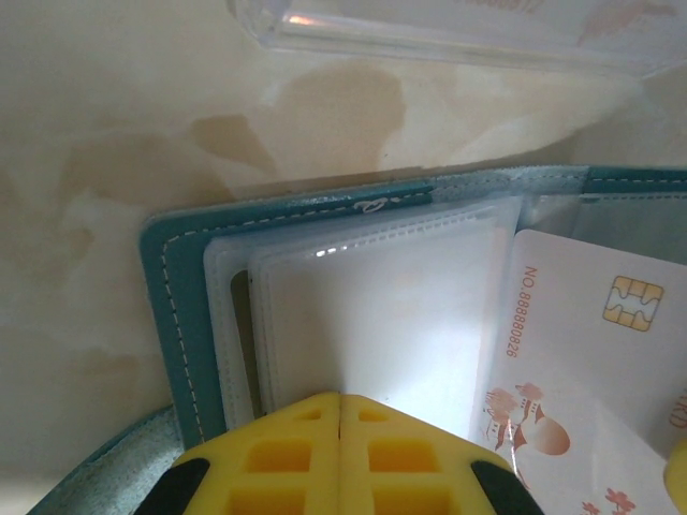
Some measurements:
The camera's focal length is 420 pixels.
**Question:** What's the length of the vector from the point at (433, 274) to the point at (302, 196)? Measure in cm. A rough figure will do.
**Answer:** 3

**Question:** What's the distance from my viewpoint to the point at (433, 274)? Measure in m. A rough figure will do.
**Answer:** 0.09

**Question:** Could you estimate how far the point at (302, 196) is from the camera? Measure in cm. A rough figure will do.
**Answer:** 8

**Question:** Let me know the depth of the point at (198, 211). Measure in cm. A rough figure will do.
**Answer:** 7

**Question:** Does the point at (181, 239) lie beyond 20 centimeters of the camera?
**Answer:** nope

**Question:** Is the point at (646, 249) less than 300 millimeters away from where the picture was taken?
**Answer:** yep

